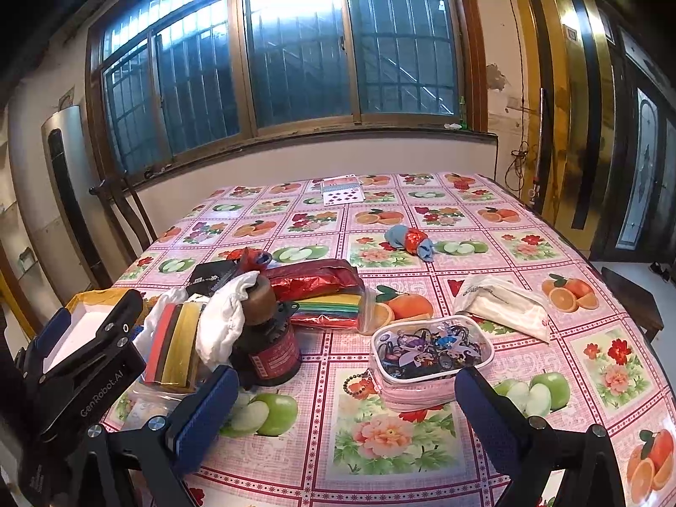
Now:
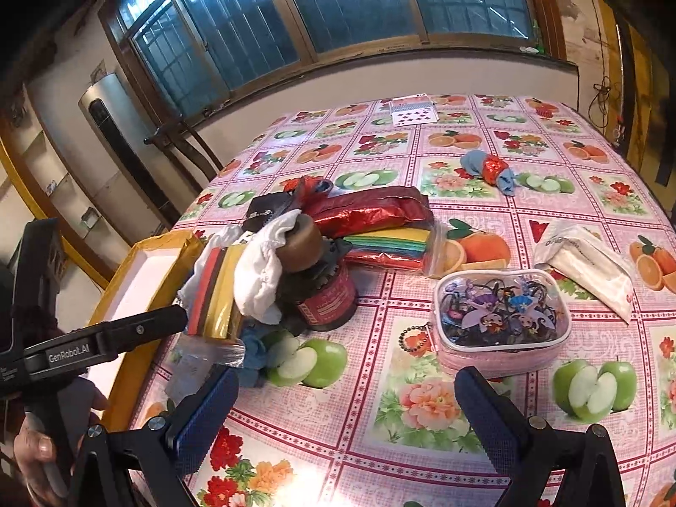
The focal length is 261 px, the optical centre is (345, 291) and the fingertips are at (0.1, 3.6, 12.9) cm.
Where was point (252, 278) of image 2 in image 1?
[220, 325]
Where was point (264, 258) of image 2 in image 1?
[232, 307]
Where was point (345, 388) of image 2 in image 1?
[300, 433]
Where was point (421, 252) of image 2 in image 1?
[355, 313]
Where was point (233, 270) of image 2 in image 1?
[195, 321]
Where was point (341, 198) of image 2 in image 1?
[280, 269]
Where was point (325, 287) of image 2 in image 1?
[276, 341]
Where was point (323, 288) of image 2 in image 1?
[275, 342]
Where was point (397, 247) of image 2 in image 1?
[333, 310]
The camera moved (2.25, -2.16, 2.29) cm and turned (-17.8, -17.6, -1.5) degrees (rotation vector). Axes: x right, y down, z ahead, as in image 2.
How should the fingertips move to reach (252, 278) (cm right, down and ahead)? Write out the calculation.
In image 1: (220, 325)
Lens distortion: too large to triangulate
Depth: about 13.6 cm
Right of the camera: about -5.1 cm
Down from the camera: about -0.7 cm
Offset = (right, down, depth) - fingertips = (-5.1, -0.7, 13.6) - (0.1, 3.6, 12.9) = (-5.2, -4.3, 0.7) cm
Would closing now pinch that exact spot? no
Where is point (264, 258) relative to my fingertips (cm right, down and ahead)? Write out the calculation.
In image 1: (232, 307)
Lens distortion: too large to triangulate
Depth: about 13.5 cm
Right of the camera: about -4.4 cm
Down from the camera: about -1.8 cm
Offset = (right, down, depth) - fingertips = (-4.4, -1.8, 13.5) - (0.1, 3.6, 12.9) = (-4.5, -5.4, 0.6) cm
Would closing now pinch that exact spot? no
